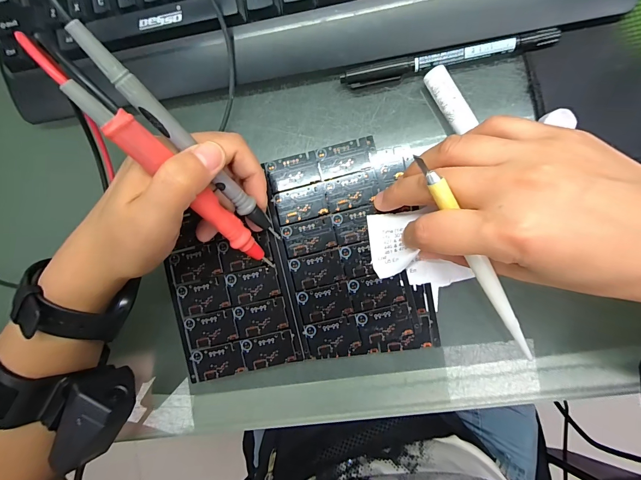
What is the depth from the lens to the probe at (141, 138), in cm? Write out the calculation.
Opposite edges: (15, 31), (273, 266)
Real span parallel to the image plane ≈ 18.8 cm
Span in pixels = √((273 - 15)² + (266 - 31)²) = 349 px
Focal length ≈ 320 px
Depth = focal length × real span / span in pixels = 320 × 18.8 / 349 = 17.2 cm
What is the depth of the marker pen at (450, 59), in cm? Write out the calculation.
Opposite edges: (340, 81), (561, 34)
Real span parallel to the image plane ≈ 15.4 cm
Span in pixels = √((561 - 340)² + (81 - 34)²) = 226 px
Depth = focal length × real span / span in pixels = 320 × 15.4 / 226 = 21.8 cm
